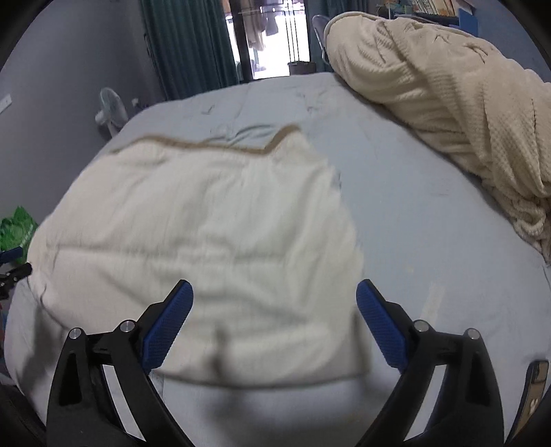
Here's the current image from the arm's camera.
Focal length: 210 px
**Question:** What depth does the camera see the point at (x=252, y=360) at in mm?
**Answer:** about 143 millimeters

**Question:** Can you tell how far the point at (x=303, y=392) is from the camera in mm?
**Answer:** about 124 millimeters

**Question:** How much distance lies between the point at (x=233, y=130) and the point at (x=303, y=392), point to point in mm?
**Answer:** about 529 millimeters

